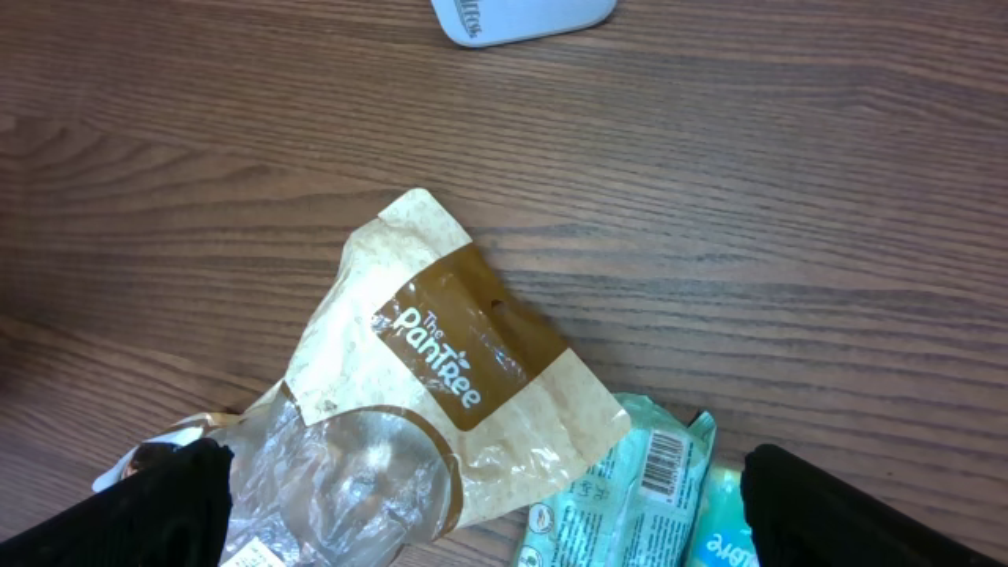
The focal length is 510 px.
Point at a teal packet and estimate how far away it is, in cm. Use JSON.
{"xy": [615, 522], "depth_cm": 22.0}
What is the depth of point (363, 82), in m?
0.285
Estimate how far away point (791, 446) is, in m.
0.231
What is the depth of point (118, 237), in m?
0.304
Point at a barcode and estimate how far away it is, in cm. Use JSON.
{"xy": [663, 465], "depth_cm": 22.0}
